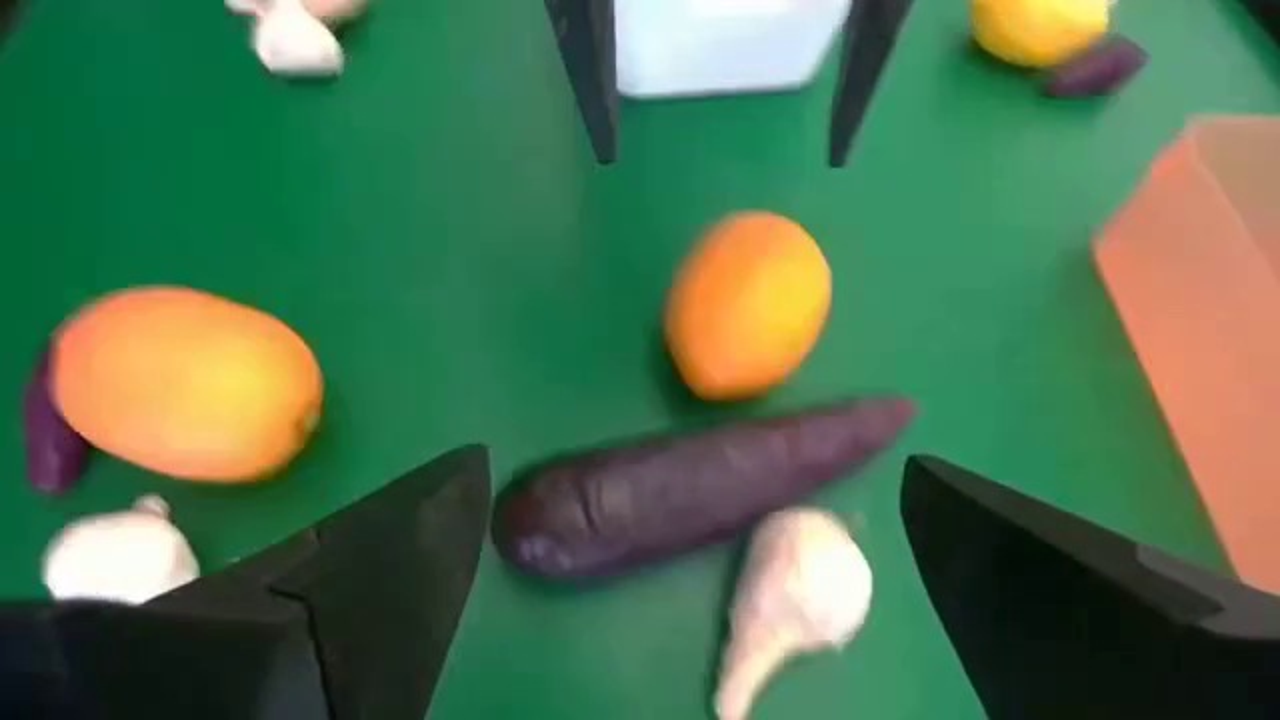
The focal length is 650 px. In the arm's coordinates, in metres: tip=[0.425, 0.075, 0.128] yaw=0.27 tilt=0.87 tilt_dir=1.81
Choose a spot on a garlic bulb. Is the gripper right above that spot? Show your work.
Garlic bulb: at (803, 599)
Where the gripper would land: (659, 597)
Error right in the image ~ 0.040 m
Error up in the image ~ -0.004 m
Image right, in the arm's axes = (cos(yaw), sin(yaw)) = (cos(0.27), sin(0.27)) = (0.964, 0.267)
Image up, in the arm's axes = (-sin(yaw), cos(yaw)) = (-0.267, 0.964)
Move = error right * image right + error up * image up = 0.040 * (0.964, 0.267) + (-0.004) * (-0.267, 0.964) = (0.040, 0.007) m
New position = tip + move = (0.425, 0.075) + (0.040, 0.007) = (0.465, 0.082) m
Length of the move = sqrt(0.040**2 + 0.007**2) = 0.041 m
Lined up (within 0.02 m)? 0.041 >= 0.02, so no
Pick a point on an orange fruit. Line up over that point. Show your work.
Orange fruit: at (749, 301)
Where the gripper would land: (659, 597)
Error right in the image ~ 0.029 m
Error up in the image ~ 0.090 m
Image right, in the arm's axes = (cos(yaw), sin(yaw)) = (cos(0.27), sin(0.27)) = (0.964, 0.267)
Image up, in the arm's axes = (-sin(yaw), cos(yaw)) = (-0.267, 0.964)
Move = error right * image right + error up * image up = 0.029 * (0.964, 0.267) + 0.090 * (-0.267, 0.964) = (0.004, 0.095) m
New position = tip + move = (0.425, 0.075) + (0.004, 0.095) = (0.429, 0.170) m
Length of the move = sqrt(0.004**2 + 0.095**2) = 0.095 m
Lined up already (within 0.02 m)? 0.095 >= 0.02, so no
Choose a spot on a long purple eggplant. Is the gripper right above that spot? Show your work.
Long purple eggplant: at (621, 507)
Where the gripper would land: (659, 597)
Error right in the image ~ -0.014 m
Error up in the image ~ 0.020 m
Image right, in the arm's axes = (cos(yaw), sin(yaw)) = (cos(0.27), sin(0.27)) = (0.964, 0.267)
Image up, in the arm's axes = (-sin(yaw), cos(yaw)) = (-0.267, 0.964)
Move = error right * image right + error up * image up = -0.014 * (0.964, 0.267) + 0.020 * (-0.267, 0.964) = (-0.019, 0.016) m
New position = tip + move = (0.425, 0.075) + (-0.019, 0.016) = (0.406, 0.091) m
Length of the move = sqrt((-0.019)**2 + 0.016**2) = 0.025 m
Lined up (within 0.02 m)? 0.025 >= 0.02, so no
